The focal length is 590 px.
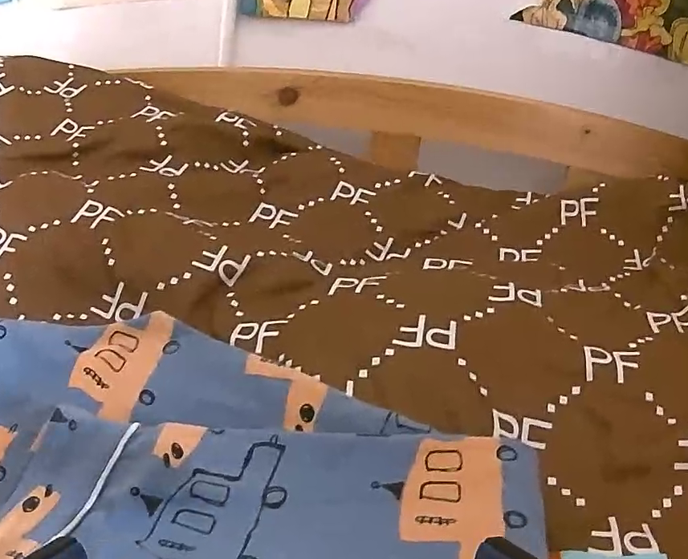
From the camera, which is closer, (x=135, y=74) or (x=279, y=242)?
(x=279, y=242)

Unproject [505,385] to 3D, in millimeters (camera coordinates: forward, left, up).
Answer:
(290, -81, -51)

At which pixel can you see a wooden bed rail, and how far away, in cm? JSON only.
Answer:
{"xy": [434, 111], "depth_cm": 54.8}

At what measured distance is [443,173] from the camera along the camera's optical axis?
0.56m

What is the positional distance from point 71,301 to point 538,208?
1.188ft

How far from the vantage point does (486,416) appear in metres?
0.28

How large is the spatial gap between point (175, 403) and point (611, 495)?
20.8 cm

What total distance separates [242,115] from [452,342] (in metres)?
0.36

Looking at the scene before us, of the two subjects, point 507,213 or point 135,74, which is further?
point 135,74

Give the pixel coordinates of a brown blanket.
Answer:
(434, 263)

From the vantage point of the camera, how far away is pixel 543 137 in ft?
1.74

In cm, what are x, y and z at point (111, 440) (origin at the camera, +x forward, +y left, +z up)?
(21.6, 9.1, -6.1)

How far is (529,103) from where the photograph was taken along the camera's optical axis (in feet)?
1.73

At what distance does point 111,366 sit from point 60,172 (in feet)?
0.77

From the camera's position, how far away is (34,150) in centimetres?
43.7

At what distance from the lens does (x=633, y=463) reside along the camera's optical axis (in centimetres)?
25.1

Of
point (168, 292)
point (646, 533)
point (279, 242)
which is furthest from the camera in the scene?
point (279, 242)

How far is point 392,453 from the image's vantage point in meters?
0.24

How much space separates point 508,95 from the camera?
54.0cm
